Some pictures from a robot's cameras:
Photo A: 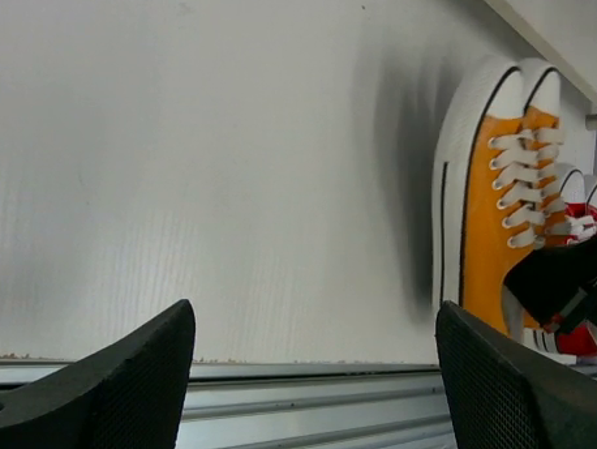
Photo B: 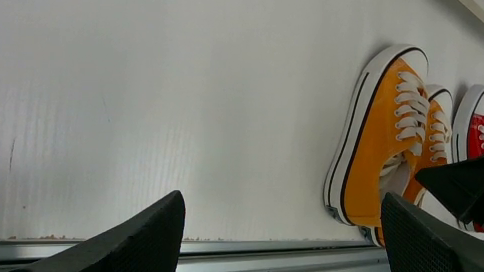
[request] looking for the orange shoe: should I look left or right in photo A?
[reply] Right.
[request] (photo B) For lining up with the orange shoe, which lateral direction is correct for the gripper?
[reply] Right.
